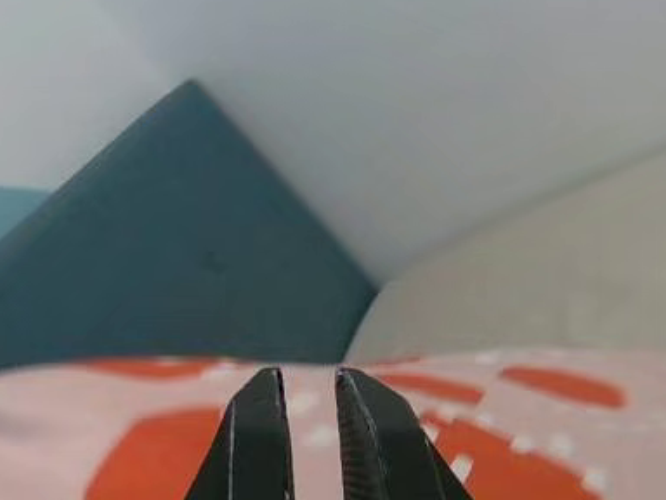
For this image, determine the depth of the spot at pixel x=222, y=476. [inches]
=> I'd estimate 3.1 in.
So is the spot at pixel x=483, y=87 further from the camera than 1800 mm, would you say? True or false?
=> False
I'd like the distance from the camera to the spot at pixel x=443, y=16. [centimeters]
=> Roughly 88.3 cm from the viewpoint.
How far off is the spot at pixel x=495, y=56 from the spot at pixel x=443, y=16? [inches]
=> ~3.1 in
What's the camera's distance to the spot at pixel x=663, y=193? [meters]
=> The depth is 0.862 m.
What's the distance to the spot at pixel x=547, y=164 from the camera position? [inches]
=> It's 37.1 in away.
